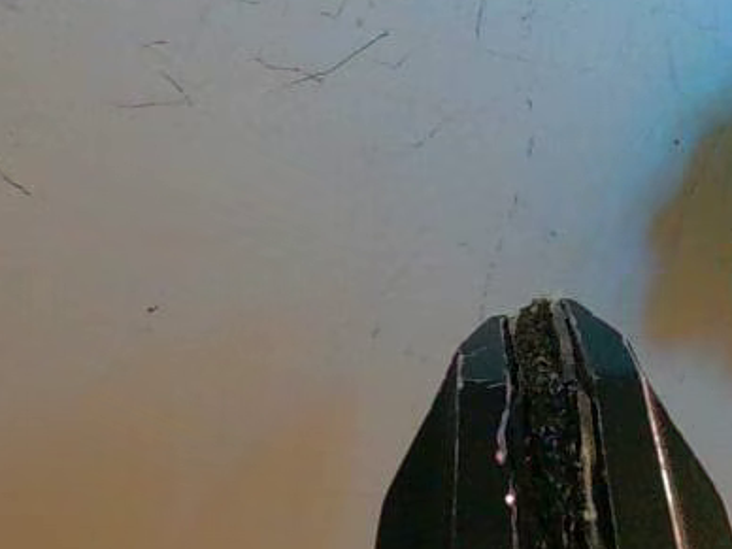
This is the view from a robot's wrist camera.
- the surface at (455, 515) depth estimate: 0.071 m
- range delta the surface at (363, 368) minus the surface at (236, 38): 0.046 m
- estimated depth of the surface at (632, 225): 0.212 m
